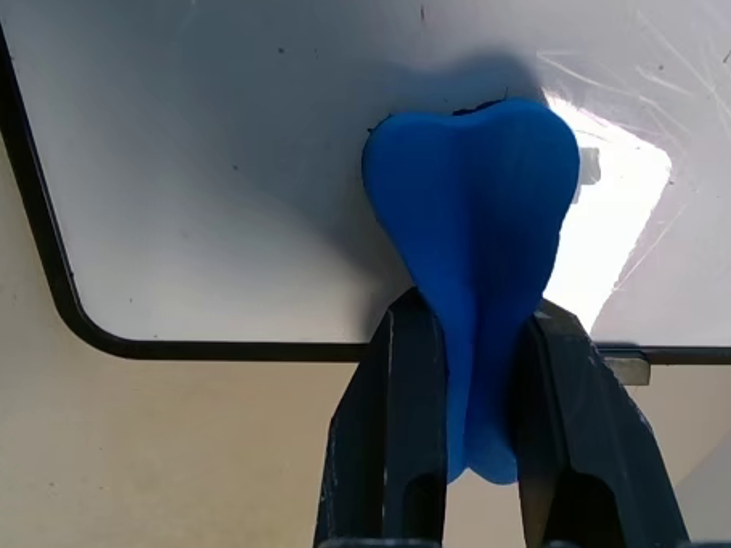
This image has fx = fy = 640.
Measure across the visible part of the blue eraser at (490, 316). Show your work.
Physical size ~ 6.9 cm
Edge pixels: (463, 111), (512, 481)
Apparent size = sqrt((512 - 463)**2 + (481 - 111)**2) = 373 px
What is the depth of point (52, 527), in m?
0.152
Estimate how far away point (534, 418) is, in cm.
9.7
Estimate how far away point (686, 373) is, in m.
0.158
